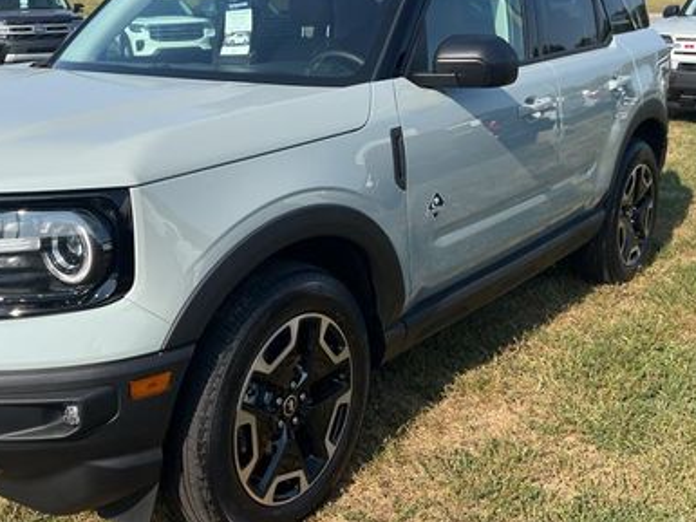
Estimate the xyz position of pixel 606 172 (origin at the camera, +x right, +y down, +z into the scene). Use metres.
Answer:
(1.35, -0.47, 4.72)

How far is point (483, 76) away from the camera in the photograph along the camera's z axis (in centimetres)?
297

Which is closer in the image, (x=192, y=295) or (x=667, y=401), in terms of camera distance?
(x=192, y=295)

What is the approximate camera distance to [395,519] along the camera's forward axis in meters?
2.94

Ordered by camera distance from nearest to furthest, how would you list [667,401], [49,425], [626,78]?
[49,425]
[667,401]
[626,78]

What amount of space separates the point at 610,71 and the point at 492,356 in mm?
1623

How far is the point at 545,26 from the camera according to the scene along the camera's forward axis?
4.07m

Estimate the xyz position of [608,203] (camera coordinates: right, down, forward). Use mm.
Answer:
(1385, -314, 4814)

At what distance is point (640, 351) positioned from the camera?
4.25 m

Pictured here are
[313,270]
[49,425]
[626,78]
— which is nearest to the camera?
[49,425]

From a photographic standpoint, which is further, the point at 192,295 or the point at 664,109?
the point at 664,109

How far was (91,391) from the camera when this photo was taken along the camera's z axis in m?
2.09

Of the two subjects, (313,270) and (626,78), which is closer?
(313,270)

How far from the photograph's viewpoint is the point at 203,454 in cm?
242

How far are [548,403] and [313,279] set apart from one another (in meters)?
1.50

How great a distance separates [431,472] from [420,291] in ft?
2.10

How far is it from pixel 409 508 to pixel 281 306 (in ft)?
2.98

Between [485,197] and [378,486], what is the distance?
3.87ft

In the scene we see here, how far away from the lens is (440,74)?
9.88 ft

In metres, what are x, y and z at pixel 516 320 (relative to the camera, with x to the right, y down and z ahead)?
(0.85, 0.30, 4.58)

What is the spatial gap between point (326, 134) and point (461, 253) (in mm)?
1003

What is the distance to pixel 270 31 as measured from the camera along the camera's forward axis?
3.21 metres

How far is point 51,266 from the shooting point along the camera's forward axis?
6.80 feet
